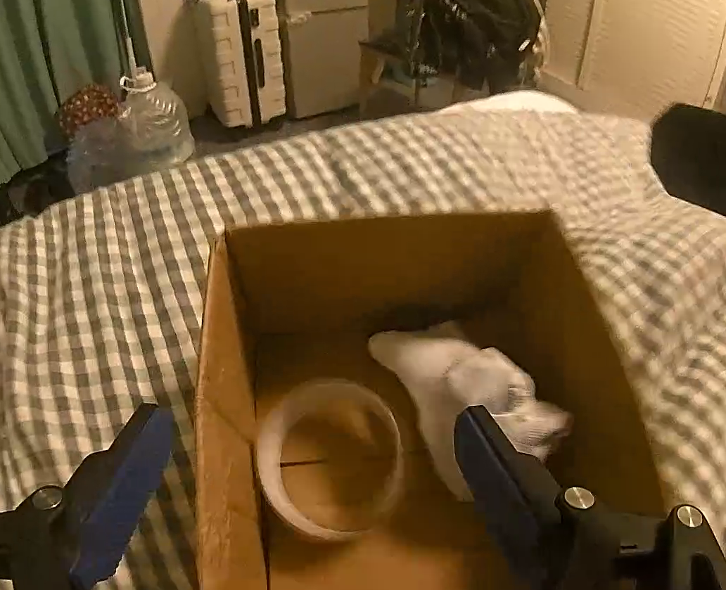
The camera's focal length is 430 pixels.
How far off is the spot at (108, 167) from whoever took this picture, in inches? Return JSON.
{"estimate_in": 52.0}

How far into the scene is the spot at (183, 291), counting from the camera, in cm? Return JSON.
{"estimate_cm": 28.3}

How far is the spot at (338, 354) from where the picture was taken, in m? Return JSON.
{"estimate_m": 0.272}

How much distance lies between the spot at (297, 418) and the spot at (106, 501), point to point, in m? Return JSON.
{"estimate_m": 0.171}

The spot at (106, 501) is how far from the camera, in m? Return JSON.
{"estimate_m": 0.069}

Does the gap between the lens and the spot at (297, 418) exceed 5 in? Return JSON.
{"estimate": true}

